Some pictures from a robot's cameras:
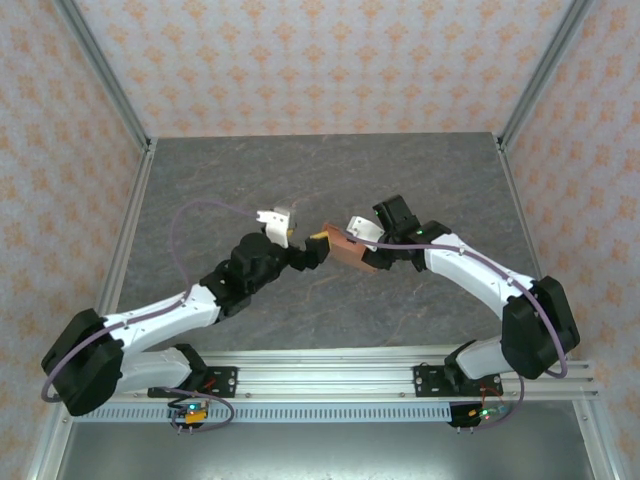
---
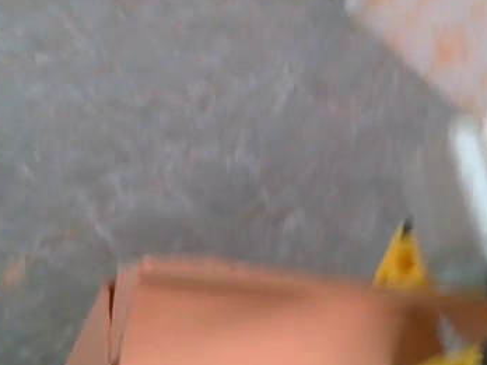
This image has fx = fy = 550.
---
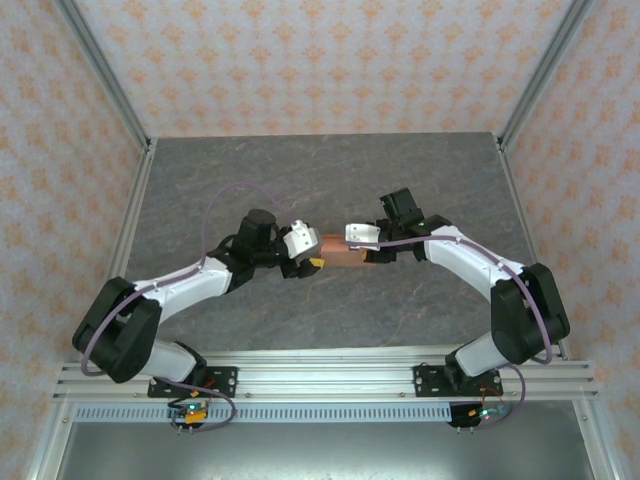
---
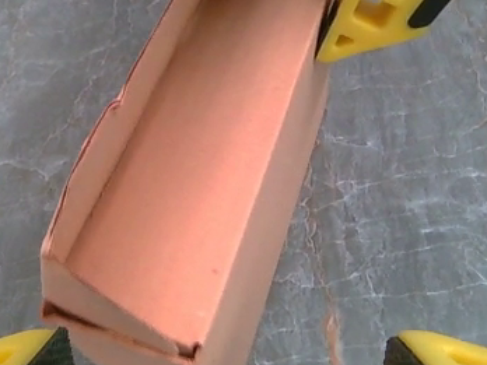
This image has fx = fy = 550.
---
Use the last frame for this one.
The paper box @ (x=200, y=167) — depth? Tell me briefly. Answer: Close to 0.138 meters.
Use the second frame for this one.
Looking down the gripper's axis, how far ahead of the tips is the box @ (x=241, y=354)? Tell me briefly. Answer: Roughly 0.083 meters ahead of the tips.
